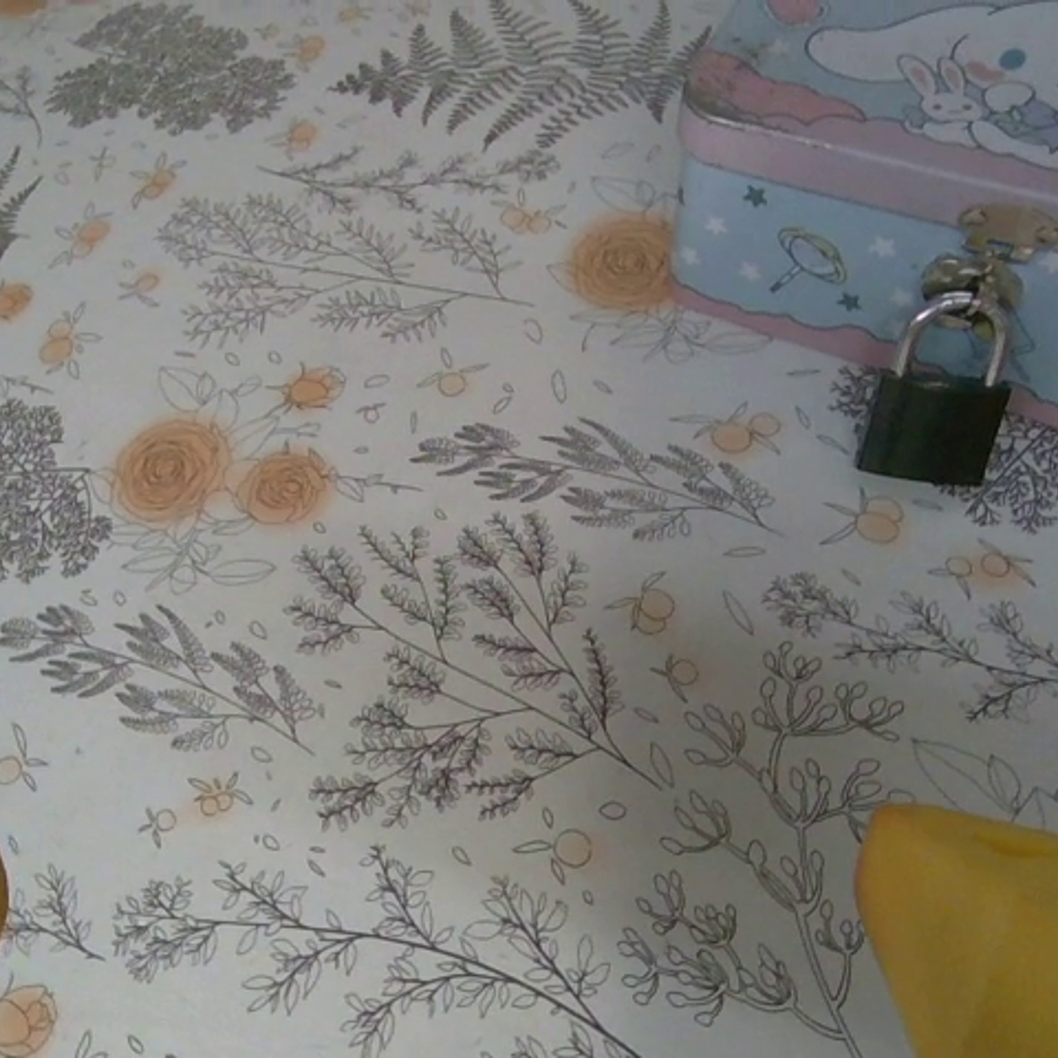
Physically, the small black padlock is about 50 mm in length.
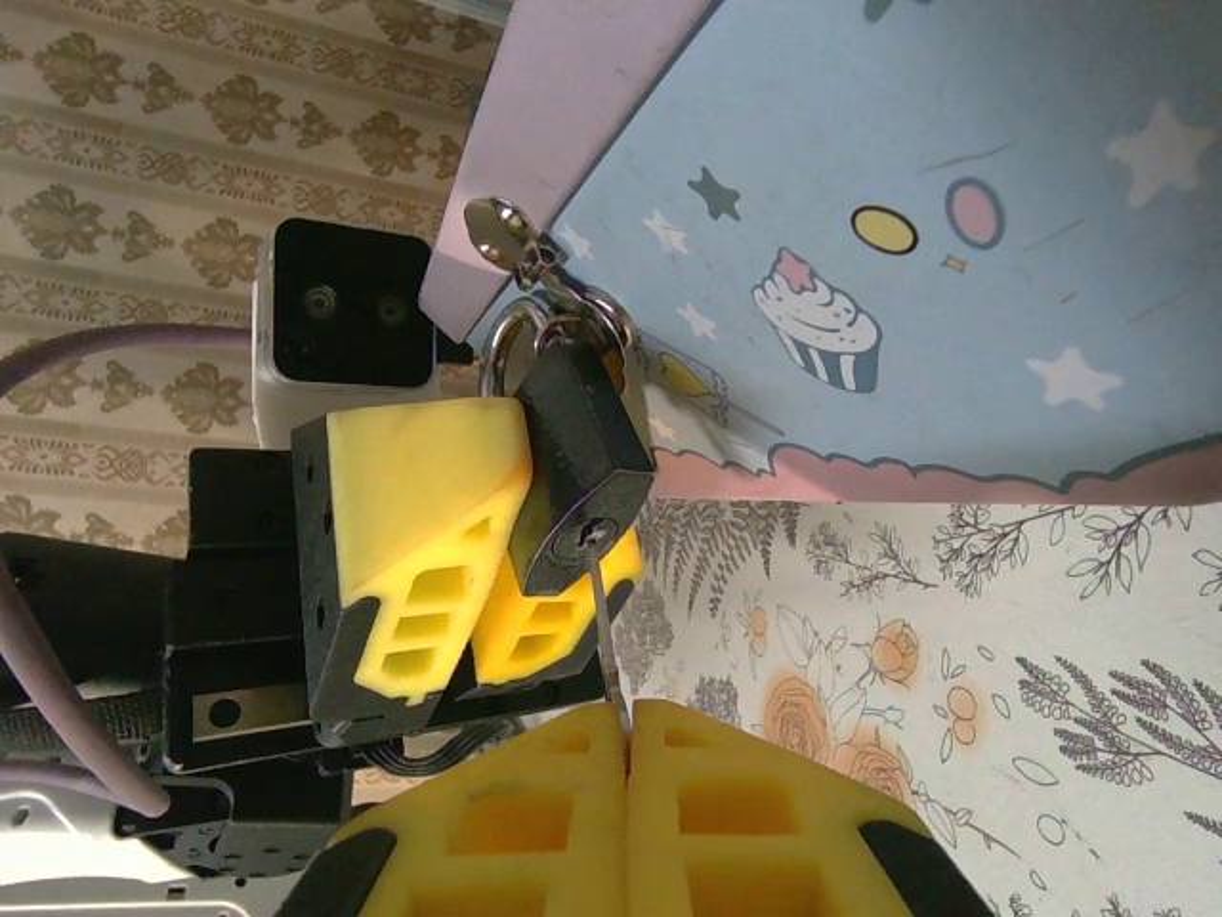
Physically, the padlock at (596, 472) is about 38 mm in length.
